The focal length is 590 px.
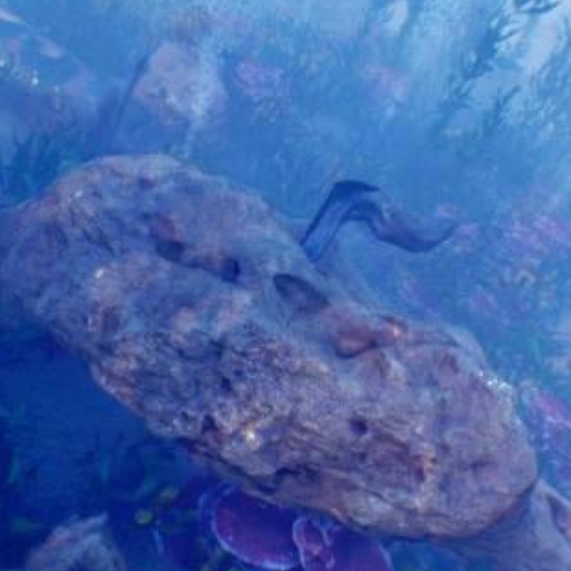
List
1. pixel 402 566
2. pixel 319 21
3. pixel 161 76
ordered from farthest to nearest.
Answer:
pixel 319 21 → pixel 161 76 → pixel 402 566

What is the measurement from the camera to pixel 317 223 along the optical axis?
7771 millimetres

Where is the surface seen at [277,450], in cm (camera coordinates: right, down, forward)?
(-7, 147, 547)

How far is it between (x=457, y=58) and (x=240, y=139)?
660 cm

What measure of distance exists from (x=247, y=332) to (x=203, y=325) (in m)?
0.45

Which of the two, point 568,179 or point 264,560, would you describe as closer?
point 264,560

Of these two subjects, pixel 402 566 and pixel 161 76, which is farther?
pixel 161 76

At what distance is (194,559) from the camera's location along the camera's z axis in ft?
19.8

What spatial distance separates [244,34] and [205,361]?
1151cm

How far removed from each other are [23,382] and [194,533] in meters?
2.44

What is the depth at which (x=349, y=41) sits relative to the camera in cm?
1574

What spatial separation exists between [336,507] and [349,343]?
148 centimetres

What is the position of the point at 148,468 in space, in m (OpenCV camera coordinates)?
(-1.39, 1.83, 6.15)

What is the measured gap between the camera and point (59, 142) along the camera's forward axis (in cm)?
905

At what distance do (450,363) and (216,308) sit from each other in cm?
227

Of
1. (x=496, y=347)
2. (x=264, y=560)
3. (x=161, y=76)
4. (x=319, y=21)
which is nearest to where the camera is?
(x=264, y=560)

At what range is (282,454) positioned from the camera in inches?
215

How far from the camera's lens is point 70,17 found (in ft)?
38.9

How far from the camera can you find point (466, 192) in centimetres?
1347

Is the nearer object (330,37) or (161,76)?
(161,76)

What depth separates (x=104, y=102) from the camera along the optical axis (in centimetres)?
971

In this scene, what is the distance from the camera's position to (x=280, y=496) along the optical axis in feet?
18.5

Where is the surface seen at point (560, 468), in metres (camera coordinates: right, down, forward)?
(3.91, 2.56, 8.55)
